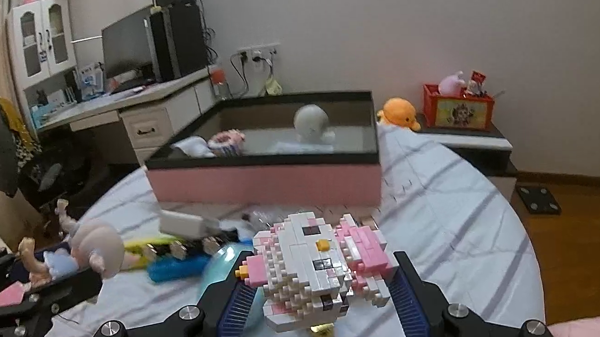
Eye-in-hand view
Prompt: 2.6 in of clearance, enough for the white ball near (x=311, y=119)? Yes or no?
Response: Yes

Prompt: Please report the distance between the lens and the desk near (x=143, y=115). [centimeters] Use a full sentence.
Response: The desk near (x=143, y=115) is at a depth of 104.8 cm.

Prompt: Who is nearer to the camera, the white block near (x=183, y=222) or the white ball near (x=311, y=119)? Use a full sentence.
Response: Of the white block near (x=183, y=222) and the white ball near (x=311, y=119), the camera is closer to the white block.

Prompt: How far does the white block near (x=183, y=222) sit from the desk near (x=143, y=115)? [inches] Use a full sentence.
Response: distance from the desk near (x=143, y=115) to the white block near (x=183, y=222) is roughly 43.5 in

